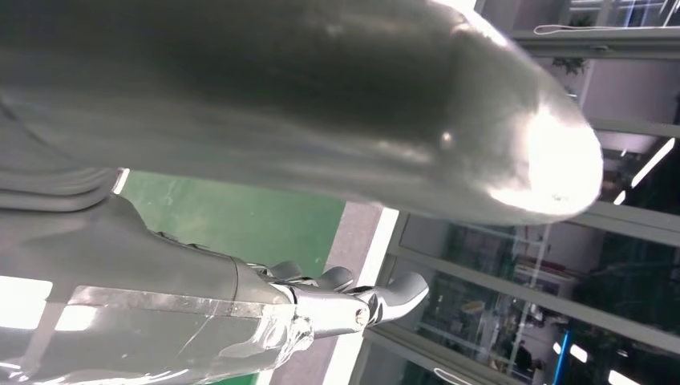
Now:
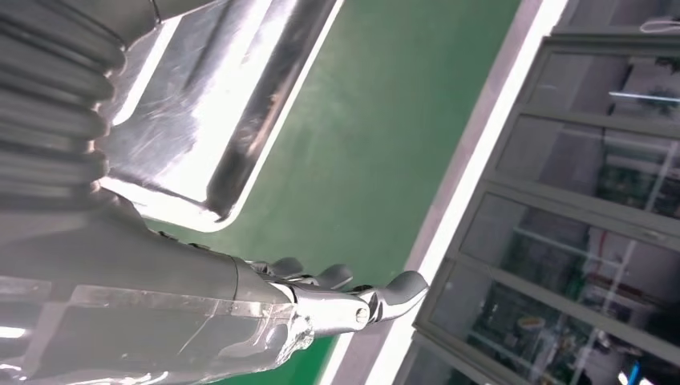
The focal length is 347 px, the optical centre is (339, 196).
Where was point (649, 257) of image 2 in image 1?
[564, 234]
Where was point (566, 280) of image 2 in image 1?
[499, 263]
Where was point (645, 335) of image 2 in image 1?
[567, 304]
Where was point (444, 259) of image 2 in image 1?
[386, 255]
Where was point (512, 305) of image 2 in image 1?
[455, 294]
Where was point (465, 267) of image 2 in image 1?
[410, 262]
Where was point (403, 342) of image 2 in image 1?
[358, 342]
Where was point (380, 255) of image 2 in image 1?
[305, 243]
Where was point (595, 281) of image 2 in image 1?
[523, 261]
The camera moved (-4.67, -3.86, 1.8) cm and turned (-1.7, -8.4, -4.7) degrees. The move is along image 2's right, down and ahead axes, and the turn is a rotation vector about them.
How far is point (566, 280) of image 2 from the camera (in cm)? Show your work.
In image 1: (499, 263)
Lens distortion: small
Corrected for the turn = (499, 263) rotated by (1.7, 8.4, 4.7) degrees = (558, 273)
Disparity in x = 558 − 566 = -8 px, too small to triangulate
Depth ≈ 238.6 cm
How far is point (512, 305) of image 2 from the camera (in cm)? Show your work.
In image 1: (455, 294)
Lens distortion: small
Corrected for the turn = (455, 294) rotated by (1.7, 8.4, 4.7) degrees = (505, 300)
Disparity in x = 505 − 512 = -7 px, too small to triangulate
Depth ≈ 249.6 cm
